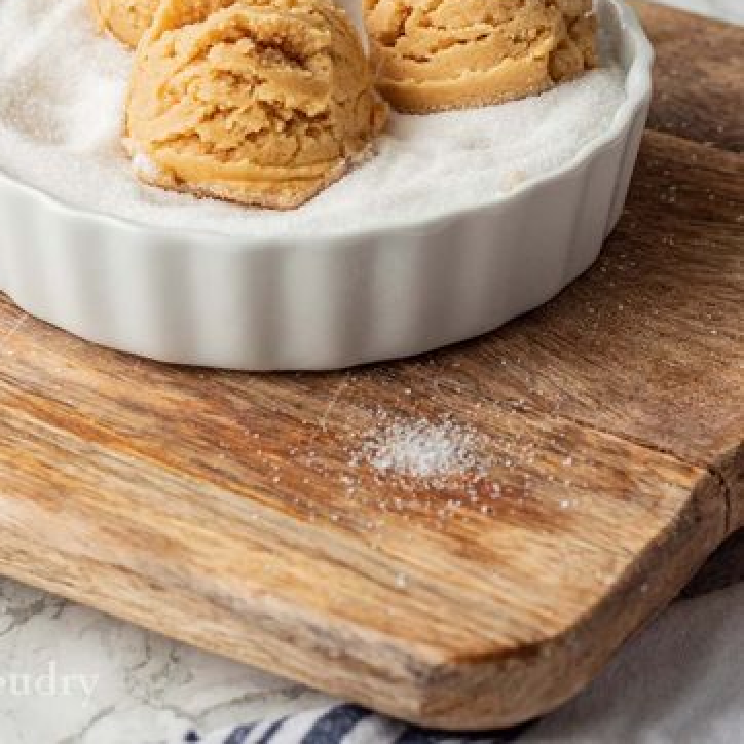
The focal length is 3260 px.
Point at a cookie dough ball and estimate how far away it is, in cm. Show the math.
Pixel: (249, 91)
Edges: (130, 83), (377, 97)
Span in the image = sqrt((377 - 130)^2 + (97 - 83)^2) = 247 px
Physical span: about 4.1 cm
Distance from the camera = focal length * physical span / span in the image = 3260 * 4.1 / 247 = 54.1 cm
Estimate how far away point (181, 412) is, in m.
0.531
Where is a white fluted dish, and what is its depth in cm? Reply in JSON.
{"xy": [299, 266], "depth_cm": 52.6}
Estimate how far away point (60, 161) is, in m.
0.545
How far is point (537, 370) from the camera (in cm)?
53.9
